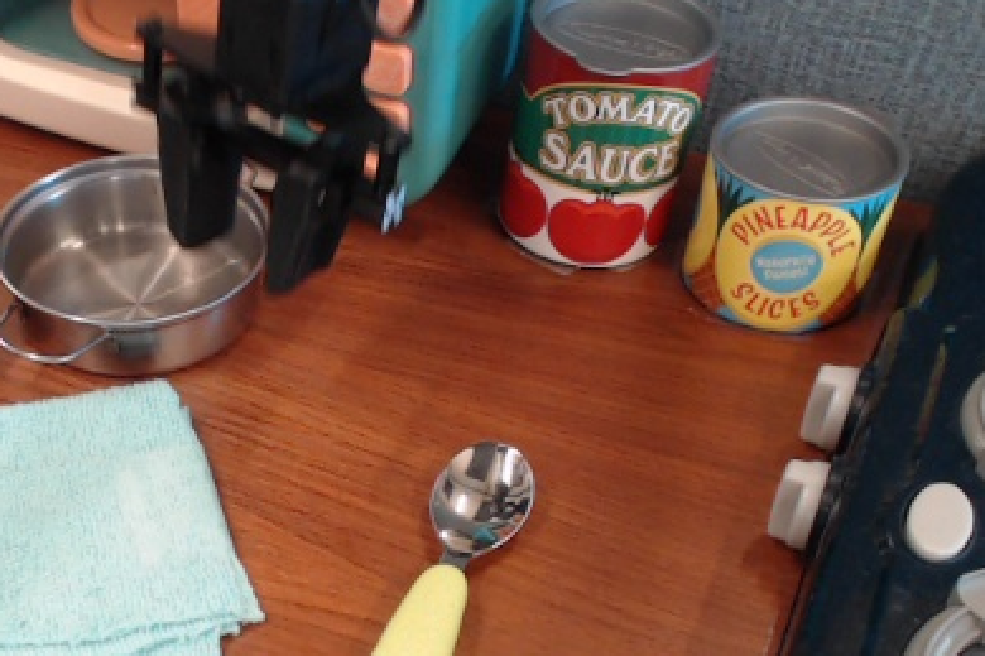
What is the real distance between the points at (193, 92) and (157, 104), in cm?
1.8
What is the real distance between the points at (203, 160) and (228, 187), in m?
0.022
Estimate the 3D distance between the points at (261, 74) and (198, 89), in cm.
3.4
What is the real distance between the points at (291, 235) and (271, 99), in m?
0.042
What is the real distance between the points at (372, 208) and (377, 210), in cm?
0.2
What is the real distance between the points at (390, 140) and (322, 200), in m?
0.029
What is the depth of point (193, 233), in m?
0.511
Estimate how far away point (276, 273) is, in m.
0.490
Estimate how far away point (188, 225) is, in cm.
50.7
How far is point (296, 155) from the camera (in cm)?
47.3
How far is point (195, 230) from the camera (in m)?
0.512
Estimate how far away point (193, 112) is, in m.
0.484
